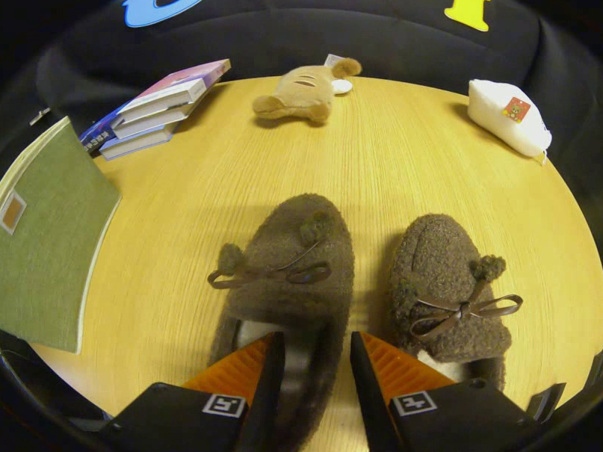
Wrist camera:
<question>How far off is the wooden tabletop at (x=373, y=162) from whoever took this picture in cm? Round it. Reply in plain English.</question>
<answer>The image puts the wooden tabletop at (x=373, y=162) at a depth of 29 cm.</answer>
<question>How far off is the surface at (x=169, y=290) from whoever took this picture in cm? Round it. Reply in plain English.</question>
<answer>The image puts the surface at (x=169, y=290) at a depth of 22 cm.</answer>
<question>How far off is the surface at (x=401, y=365) from whoever took this picture in cm? Round it. Reply in plain English.</question>
<answer>The image puts the surface at (x=401, y=365) at a depth of 9 cm.</answer>
